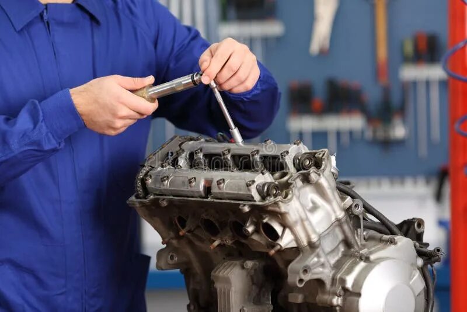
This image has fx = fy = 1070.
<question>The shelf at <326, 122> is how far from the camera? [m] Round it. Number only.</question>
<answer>3.5</answer>
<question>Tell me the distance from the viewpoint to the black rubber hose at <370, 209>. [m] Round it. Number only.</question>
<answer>1.8</answer>
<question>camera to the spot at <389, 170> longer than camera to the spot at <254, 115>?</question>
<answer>yes</answer>
